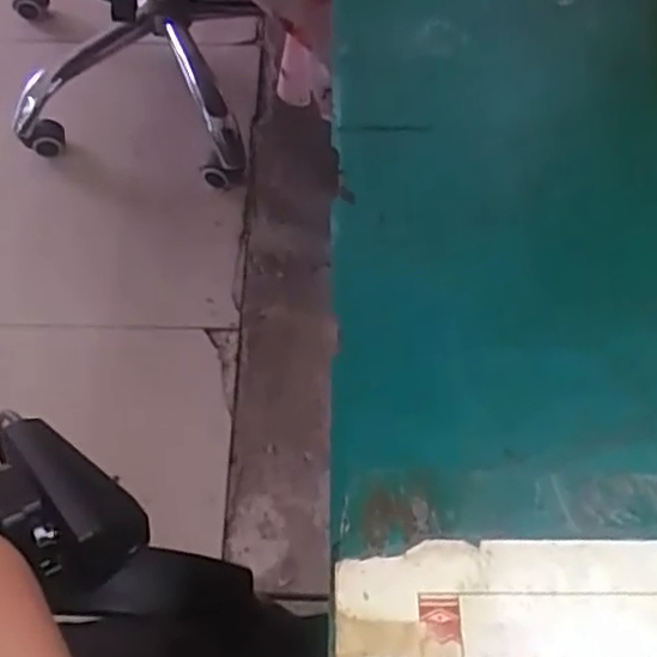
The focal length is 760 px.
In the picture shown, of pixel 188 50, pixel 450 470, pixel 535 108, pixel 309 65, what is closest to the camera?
pixel 450 470

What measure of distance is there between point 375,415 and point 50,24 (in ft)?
4.58

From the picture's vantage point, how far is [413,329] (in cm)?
27.0

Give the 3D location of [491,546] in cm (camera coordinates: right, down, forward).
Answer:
(4.9, 6.6, 23.1)

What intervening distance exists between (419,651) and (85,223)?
1174mm

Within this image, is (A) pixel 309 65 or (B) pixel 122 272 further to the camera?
(B) pixel 122 272

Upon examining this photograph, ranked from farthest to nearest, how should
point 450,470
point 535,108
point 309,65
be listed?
point 309,65 → point 535,108 → point 450,470

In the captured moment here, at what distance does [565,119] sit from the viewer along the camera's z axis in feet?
1.14

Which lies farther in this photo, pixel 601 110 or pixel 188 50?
pixel 188 50

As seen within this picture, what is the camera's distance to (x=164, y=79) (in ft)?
4.20

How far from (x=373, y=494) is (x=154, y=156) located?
3.854ft

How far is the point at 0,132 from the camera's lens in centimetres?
128.9

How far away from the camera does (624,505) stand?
0.24m

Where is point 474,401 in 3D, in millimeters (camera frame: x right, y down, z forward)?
(49, 24, 256)

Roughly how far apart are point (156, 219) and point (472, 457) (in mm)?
1081

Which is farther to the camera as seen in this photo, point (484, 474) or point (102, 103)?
point (102, 103)

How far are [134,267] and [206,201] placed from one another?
16.6 centimetres

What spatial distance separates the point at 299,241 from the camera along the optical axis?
1.18 m

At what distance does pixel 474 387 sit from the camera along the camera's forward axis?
0.26 meters

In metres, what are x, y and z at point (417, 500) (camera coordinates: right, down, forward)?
(0.028, 0.054, 0.237)

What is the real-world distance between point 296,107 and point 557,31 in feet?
2.65

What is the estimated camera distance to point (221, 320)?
1143mm

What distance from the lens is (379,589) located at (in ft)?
0.74
